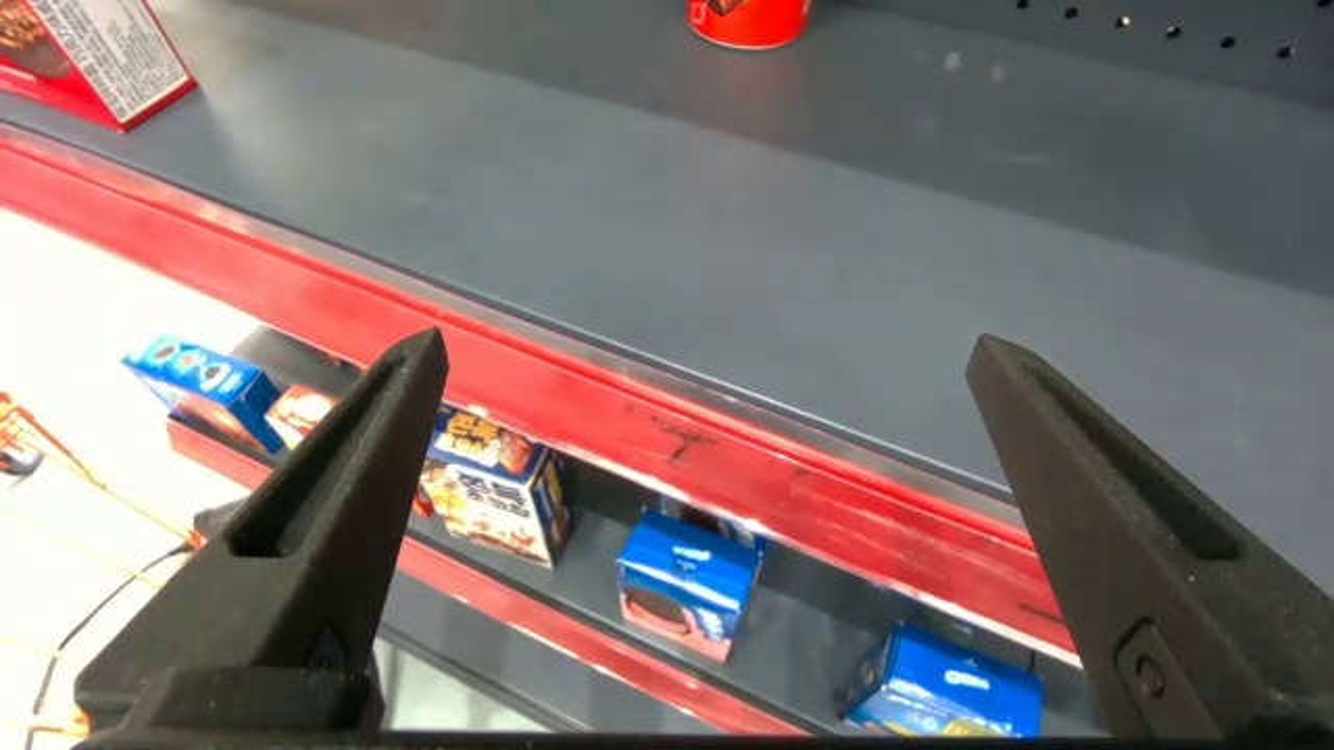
Q1. How far into the scene is the waffle box at (215, 388), counting from the camera (m)?
A1. The z-distance from the camera to the waffle box at (215, 388) is 0.632 m.

Q2. how long is the waffle box at (215, 388)
I need it in m.
A2. Along its longest axis, the waffle box at (215, 388) measures 0.139 m.

